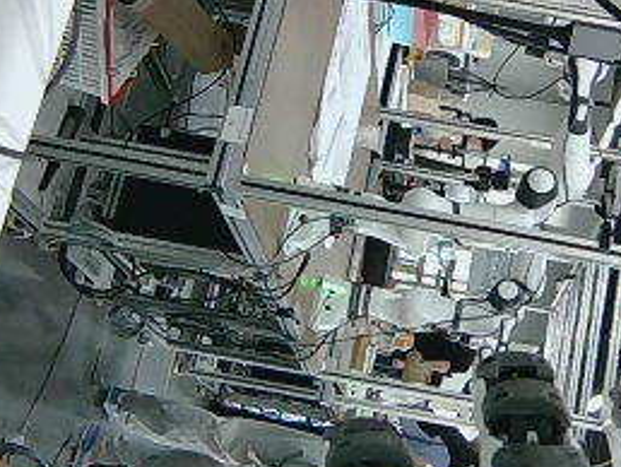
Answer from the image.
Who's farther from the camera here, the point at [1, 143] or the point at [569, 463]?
point at [1, 143]
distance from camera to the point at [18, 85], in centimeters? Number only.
114.5
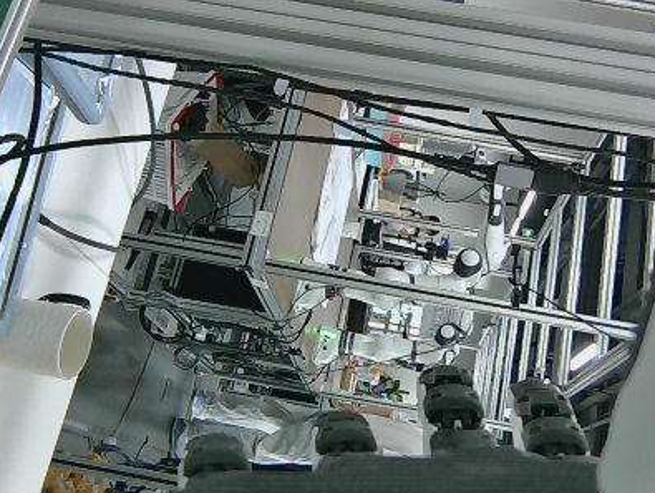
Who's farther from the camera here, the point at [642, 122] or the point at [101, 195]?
point at [101, 195]
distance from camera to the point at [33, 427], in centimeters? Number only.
103.8
